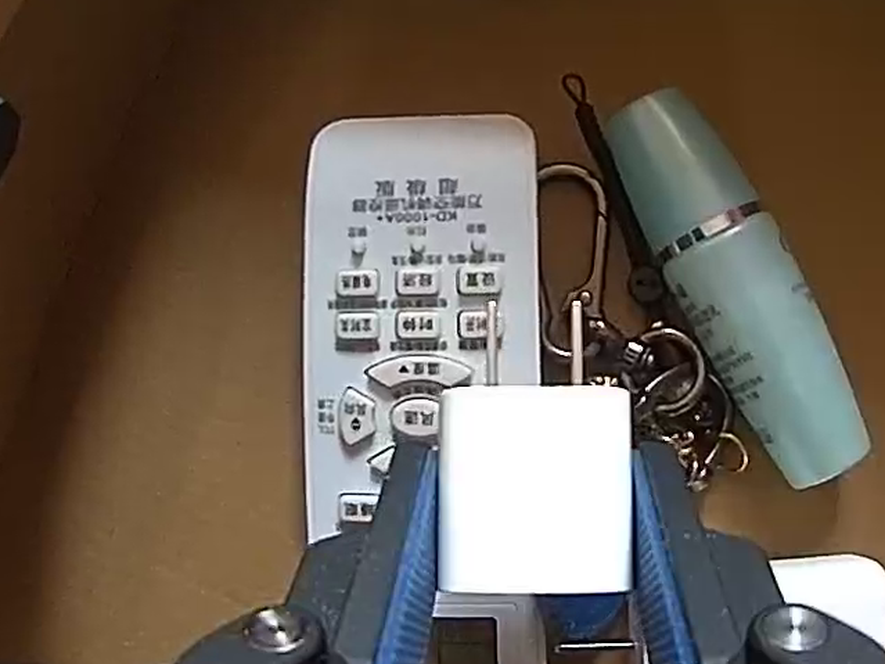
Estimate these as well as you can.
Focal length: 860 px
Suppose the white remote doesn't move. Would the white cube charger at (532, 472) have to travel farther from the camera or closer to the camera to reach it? farther
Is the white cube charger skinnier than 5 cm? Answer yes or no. Yes.
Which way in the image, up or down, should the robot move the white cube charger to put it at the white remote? up
